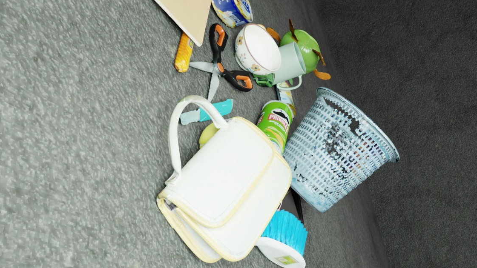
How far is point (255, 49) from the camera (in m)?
0.813
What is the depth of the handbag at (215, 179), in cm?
46.9
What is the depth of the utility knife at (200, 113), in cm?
61.4
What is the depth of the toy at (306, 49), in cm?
109.5
